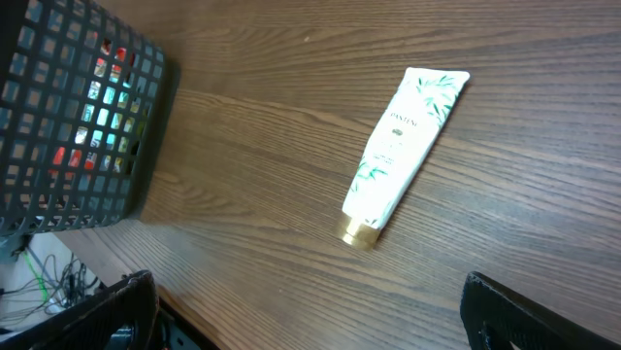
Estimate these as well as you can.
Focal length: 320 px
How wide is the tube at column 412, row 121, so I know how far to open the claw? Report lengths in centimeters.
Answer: around 6 cm
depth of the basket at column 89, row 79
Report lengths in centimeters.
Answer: around 47 cm
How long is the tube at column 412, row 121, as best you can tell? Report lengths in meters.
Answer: around 0.21 m
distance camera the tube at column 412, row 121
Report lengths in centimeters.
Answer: around 33 cm
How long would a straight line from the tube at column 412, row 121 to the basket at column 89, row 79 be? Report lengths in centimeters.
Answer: around 47 cm
